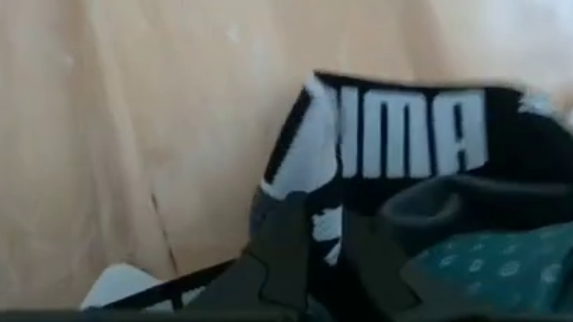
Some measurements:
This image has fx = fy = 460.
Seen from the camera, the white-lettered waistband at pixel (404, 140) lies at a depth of 125 millimeters.
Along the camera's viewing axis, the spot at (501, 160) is 127 millimeters out.
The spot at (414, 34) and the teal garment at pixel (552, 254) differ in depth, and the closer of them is the teal garment at pixel (552, 254).
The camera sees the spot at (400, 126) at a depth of 125 millimeters.
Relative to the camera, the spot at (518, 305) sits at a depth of 88 millimeters.
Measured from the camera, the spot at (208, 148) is 119 millimeters away.
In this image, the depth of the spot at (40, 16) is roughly 107 millimeters.
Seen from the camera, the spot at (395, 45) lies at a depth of 147 millimeters.
